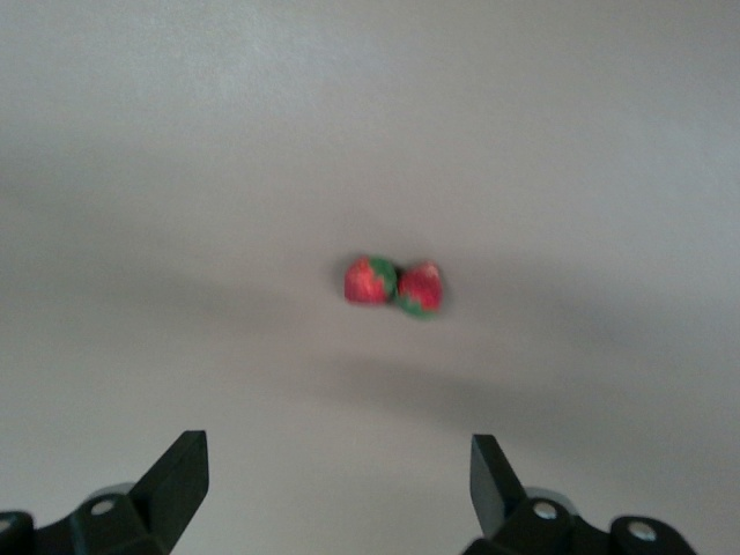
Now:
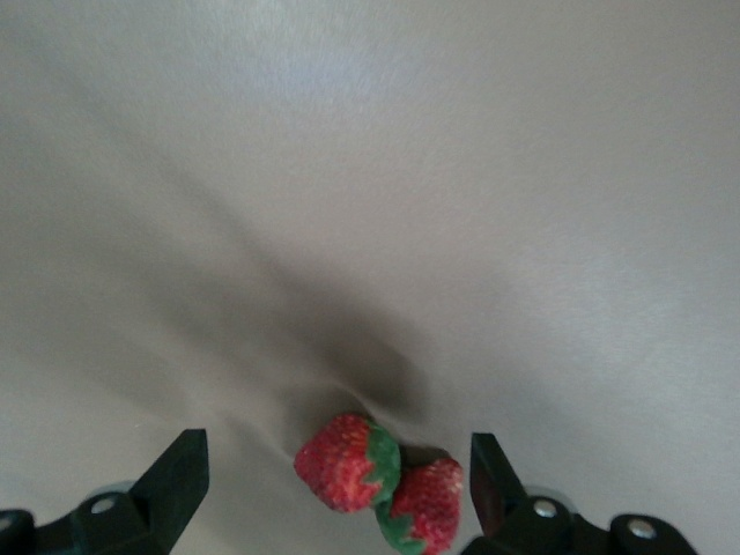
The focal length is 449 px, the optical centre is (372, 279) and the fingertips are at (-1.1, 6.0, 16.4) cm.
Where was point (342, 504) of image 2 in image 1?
[369, 299]
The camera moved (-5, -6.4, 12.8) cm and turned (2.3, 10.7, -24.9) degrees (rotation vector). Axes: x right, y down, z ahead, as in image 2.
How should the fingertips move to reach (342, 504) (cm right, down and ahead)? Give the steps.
Match in image 1: (369, 299)
Lens distortion: small
Corrected for the turn = (369, 299) rotated by (-2.3, -10.7, 24.9) degrees = (274, 296)
Disparity in y = 296 - 504 = -208 px
Pixels from centre = 296 - 279 = 17 px
Depth = (focal length × move down - pixels from centre × move ahead) / disparity = (449 × (-6.4) - 17 × 12.8) / (-208) = (-2873.6 - 217.6) / (-208) = -3091.2 / (-208) = 14.9 cm
Right of the camera = (x - centre x) × depth / focal length = (342 - 372) × 14.9 / 449 = -1.0 cm
Down from the camera = (y - centre y) × depth / focal length = (504 - 279) × 14.9 / 449 = 7.5 cm
From the fingertips = (right, down, depth) - fingertips = (-1.0, 7.5, 14.9) - (-1.1, 6.0, 16.4) = (0.1, 1.5, -1.5) cm
Would the fingertips close on that exact spot? maybe
